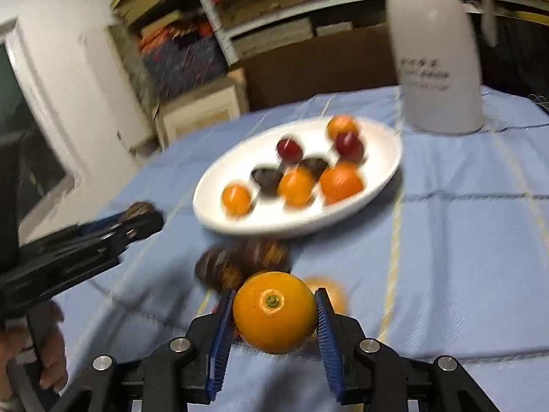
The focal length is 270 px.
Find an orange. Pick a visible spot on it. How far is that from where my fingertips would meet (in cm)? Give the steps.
Where the fingertips would meet: pixel (278, 301), depth: about 12.9 cm
Orange: pixel (275, 311), depth: about 9.4 cm
Ahead = object depth - fingertip depth = 9.4 - 12.9 = -3.5 cm
Right of the fingertips: about -0.1 cm
Down from the fingertips: about -0.6 cm
Straight-line distance = sqrt(ahead^2 + right^2 + down^2) = sqrt((-3.5)^2 + (-0.1)^2 + (-0.6)^2) = 3.6 cm
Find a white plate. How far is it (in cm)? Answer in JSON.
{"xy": [236, 165], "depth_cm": 39.0}
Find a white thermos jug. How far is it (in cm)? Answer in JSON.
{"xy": [431, 30], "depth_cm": 22.6}
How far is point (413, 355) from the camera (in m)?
0.137
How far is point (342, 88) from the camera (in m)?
1.022
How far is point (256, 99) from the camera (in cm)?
117.9
